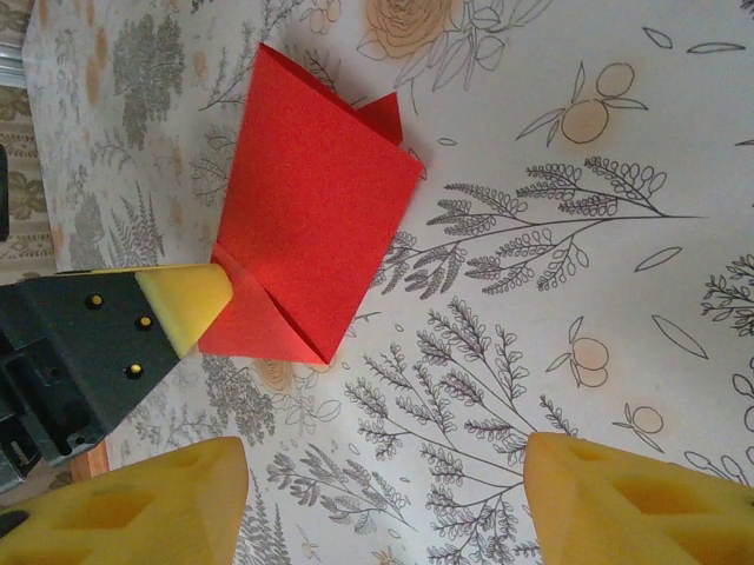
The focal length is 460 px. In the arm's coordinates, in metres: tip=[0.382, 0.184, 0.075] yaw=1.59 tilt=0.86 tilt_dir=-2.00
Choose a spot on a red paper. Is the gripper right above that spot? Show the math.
Red paper: at (323, 179)
Going straight down, the gripper lands at: (533, 386)
Error right in the picture ≈ -0.081 m
Error up in the picture ≈ 0.067 m
Picture right, in the arm's axes = (cos(yaw), sin(yaw)) = (cos(1.59), sin(1.59)) = (-0.019, 1.000)
Picture up, in the arm's axes = (-sin(yaw), cos(yaw)) = (-1.000, -0.019)
Move = error right * picture right + error up * picture up = -0.081 * (-0.019, 1.000) + 0.067 * (-1.000, -0.019) = (-0.065, -0.082) m
New position = tip + move = (0.382, 0.184) + (-0.065, -0.082) = (0.317, 0.102) m
Length of the move = sqrt((-0.065)^2 + (-0.082)^2) = 0.105 m
Lined up (within 0.02 m)? 0.105 >= 0.02, so no
